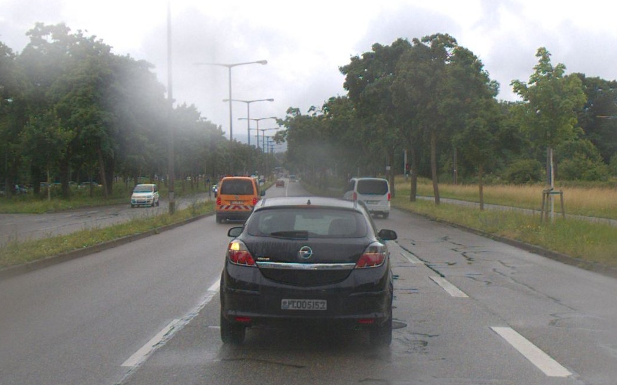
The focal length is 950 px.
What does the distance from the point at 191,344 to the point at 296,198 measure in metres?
1.88

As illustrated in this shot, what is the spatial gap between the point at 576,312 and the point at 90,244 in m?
12.7

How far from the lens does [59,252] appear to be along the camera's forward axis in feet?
62.5

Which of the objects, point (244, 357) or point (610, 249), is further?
point (610, 249)

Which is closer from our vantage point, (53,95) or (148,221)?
(148,221)

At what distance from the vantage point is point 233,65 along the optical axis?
7247cm

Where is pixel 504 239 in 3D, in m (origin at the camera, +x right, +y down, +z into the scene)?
(5.82, 1.34, 28.06)

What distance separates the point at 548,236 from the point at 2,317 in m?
15.6

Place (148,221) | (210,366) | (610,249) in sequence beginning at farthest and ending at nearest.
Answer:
(148,221) → (610,249) → (210,366)

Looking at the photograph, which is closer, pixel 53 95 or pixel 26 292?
pixel 26 292

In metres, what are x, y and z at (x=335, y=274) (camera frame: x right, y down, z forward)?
(0.24, 0.68, 8.30)

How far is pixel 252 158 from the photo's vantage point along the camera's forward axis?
37389mm

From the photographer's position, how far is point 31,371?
779cm

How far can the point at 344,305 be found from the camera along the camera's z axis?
8.30m

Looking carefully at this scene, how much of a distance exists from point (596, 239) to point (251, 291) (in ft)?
49.1

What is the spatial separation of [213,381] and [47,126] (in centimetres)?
6349

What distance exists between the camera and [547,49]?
29.1 metres

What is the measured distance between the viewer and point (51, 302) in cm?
1246

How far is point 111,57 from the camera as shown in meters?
79.8

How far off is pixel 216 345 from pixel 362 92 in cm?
5642

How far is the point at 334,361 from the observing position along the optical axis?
824 centimetres

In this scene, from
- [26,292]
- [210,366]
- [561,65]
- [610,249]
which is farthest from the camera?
[561,65]

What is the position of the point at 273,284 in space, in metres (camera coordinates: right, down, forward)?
(-0.30, 0.76, 8.33)
